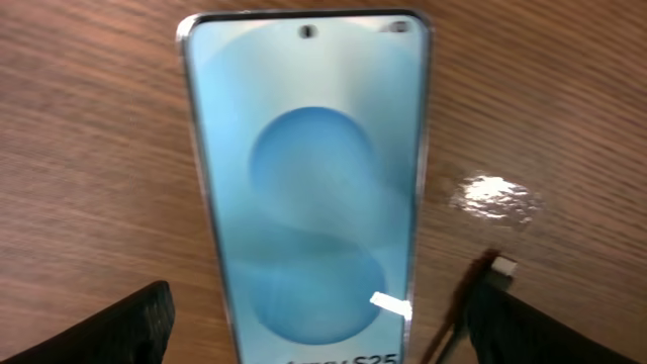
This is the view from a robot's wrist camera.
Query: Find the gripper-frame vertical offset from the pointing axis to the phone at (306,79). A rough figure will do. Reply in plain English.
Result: The TCP, moving up or down in the tool frame to center on the phone at (306,79), needs to go 6 cm up.
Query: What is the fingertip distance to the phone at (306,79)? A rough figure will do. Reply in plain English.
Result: Distance from the claw tips to the phone at (306,79) is estimated at 7 cm.
